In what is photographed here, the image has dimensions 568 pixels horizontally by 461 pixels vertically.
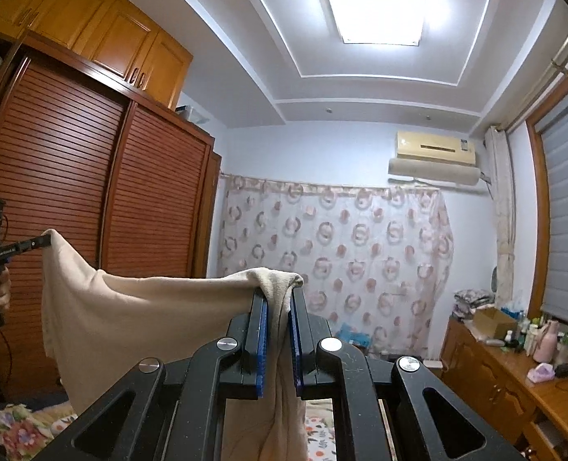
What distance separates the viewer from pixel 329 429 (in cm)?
55.4

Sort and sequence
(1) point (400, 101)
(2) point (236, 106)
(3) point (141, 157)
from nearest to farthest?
(3) point (141, 157) < (1) point (400, 101) < (2) point (236, 106)

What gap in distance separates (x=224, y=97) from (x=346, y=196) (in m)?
1.50

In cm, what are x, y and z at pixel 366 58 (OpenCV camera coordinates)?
(61.9, -127.0, 149.5)

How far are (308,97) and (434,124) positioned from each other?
4.391 feet

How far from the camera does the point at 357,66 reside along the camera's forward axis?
1.62 metres

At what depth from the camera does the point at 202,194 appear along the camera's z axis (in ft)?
5.45

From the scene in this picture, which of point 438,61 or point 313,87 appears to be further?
point 313,87

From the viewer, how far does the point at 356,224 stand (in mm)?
2328

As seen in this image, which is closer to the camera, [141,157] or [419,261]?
[141,157]

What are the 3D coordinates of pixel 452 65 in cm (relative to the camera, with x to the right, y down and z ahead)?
(124.4, -120.3, 126.0)

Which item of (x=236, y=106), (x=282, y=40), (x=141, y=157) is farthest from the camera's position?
(x=236, y=106)

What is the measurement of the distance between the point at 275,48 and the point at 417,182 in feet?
5.71

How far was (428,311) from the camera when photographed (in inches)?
79.57

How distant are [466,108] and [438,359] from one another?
2.39 m

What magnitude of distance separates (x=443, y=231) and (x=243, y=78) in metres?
2.23

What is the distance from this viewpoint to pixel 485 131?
5.948 ft

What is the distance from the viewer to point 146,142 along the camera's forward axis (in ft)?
3.69

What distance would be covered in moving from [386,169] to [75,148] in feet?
7.98

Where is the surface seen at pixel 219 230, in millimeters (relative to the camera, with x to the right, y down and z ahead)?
(-707, 0, 2736)

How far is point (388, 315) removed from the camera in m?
2.14

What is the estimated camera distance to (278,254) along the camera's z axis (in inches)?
99.36
